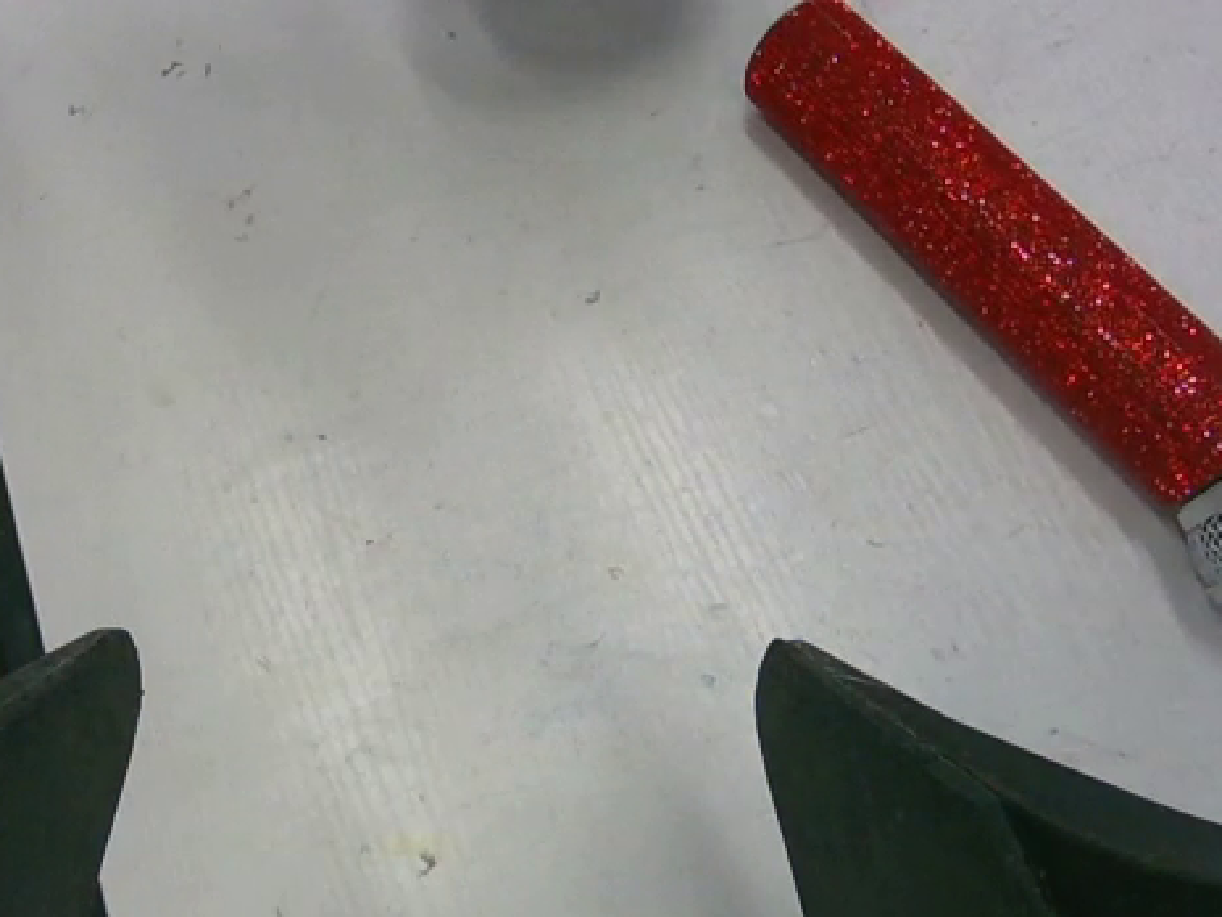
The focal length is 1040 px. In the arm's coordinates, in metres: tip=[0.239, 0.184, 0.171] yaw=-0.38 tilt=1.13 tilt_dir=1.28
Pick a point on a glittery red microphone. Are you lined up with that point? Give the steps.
Glittery red microphone: at (1175, 407)
Spot straight below the gripper: (569, 736)
Error right in the image ≈ 0.164 m
Error up in the image ≈ 0.078 m
Image right, in the arm's axes = (cos(yaw), sin(yaw)) = (cos(-0.38), sin(-0.38)) = (0.929, -0.371)
Image up, in the arm's axes = (-sin(yaw), cos(yaw)) = (0.371, 0.929)
Move = error right · image right + error up · image up = 0.164 · (0.929, -0.371) + 0.078 · (0.371, 0.929) = (0.181, 0.012) m
Goal = tip + move = (0.239, 0.184) + (0.181, 0.012) = (0.420, 0.196) m
Length of the move = √(0.181² + 0.012²) = 0.181 m
Lined up (within 0.02 m)? 0.181 ≥ 0.02, so no
